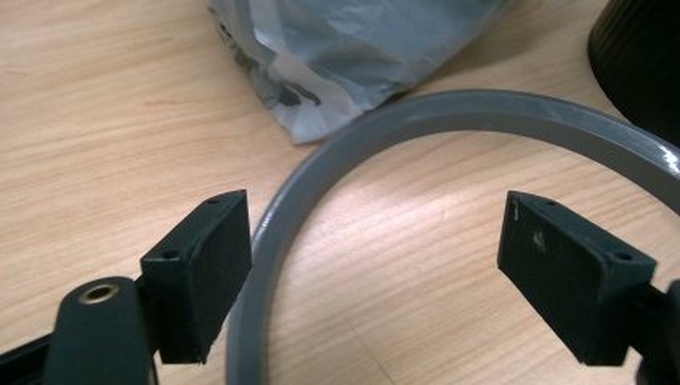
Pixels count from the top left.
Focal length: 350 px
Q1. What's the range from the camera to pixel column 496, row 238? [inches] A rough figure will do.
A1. 7

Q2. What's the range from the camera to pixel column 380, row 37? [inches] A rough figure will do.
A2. 7

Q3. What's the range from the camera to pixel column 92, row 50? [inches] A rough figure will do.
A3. 9

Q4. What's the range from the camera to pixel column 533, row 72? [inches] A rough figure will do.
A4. 9

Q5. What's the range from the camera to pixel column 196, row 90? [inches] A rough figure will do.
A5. 9

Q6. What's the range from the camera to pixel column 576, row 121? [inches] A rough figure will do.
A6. 8

